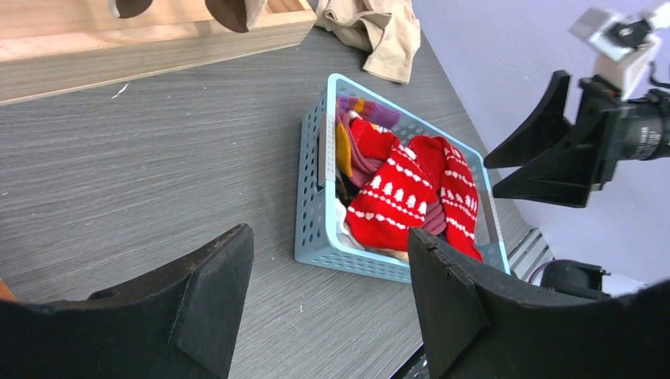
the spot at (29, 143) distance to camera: 258 mm
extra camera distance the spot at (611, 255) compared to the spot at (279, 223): 309 mm
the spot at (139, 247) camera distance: 277 mm
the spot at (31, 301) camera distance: 227 mm
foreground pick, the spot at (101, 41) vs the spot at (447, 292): the spot at (447, 292)
